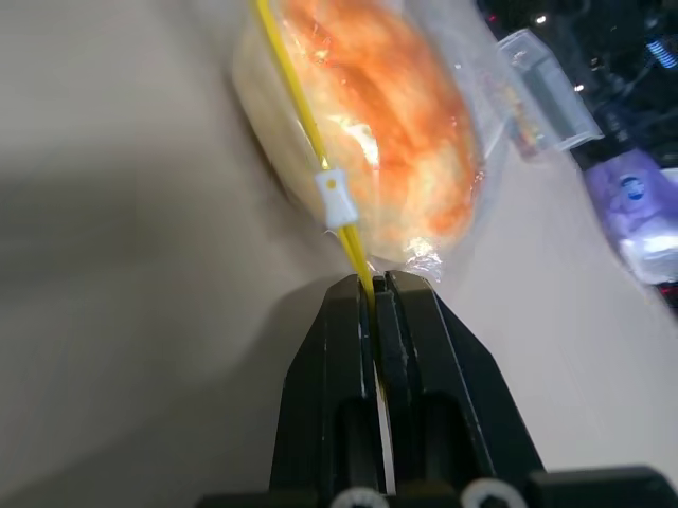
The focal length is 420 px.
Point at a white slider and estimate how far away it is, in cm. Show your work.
Position in the image: (340, 206)
Edges: (330, 171), (344, 225)
Apparent size = √((344 - 330)² + (225 - 171)²) = 56 px
Actual size ≈ 1.2 cm
Distance from the camera = focal length × actual size / apparent size = 420 × 1.2 / 56 = 9.0 cm
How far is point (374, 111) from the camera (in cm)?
10.2
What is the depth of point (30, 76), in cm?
7.9
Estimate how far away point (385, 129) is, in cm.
10.3
